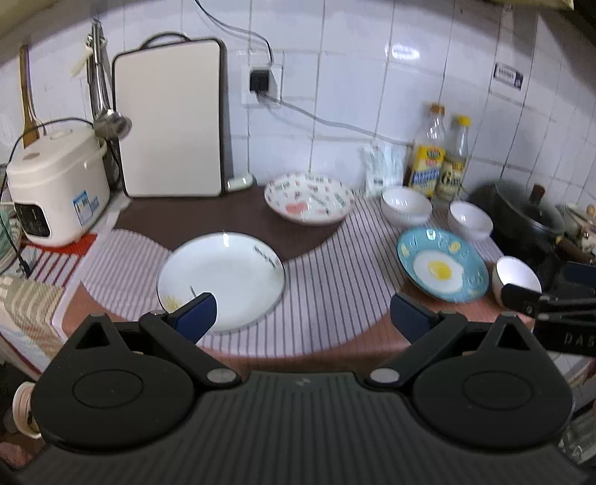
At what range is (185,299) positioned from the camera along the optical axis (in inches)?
15.56

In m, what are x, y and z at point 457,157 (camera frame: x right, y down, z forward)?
(0.389, -0.184, 0.598)

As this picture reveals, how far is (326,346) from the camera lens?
0.362 meters

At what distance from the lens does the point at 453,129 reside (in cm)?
59.3

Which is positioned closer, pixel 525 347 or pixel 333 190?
pixel 525 347

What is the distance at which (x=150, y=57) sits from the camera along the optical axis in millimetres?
448

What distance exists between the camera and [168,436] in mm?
39

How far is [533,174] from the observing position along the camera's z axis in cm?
69.3

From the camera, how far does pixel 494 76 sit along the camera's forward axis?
20.10 inches

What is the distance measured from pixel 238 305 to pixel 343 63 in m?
0.517

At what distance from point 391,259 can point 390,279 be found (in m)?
0.053

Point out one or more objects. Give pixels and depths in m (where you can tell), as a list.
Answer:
- rice cooker [56,183]
- rabbit-pattern plate [309,198]: 0.640 m
- black lidded pan [529,220]: 0.486 m
- blue fried-egg plate [441,269]: 0.486 m
- white plate [224,278]: 0.441 m
- cutting board [170,119]: 0.525 m

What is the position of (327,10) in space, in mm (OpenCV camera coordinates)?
(58, -455, 439)

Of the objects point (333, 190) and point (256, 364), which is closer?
point (256, 364)

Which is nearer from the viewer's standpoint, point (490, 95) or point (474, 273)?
point (474, 273)

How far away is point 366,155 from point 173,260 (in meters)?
0.481

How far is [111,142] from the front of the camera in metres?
0.536

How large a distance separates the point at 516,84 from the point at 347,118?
51.8 centimetres
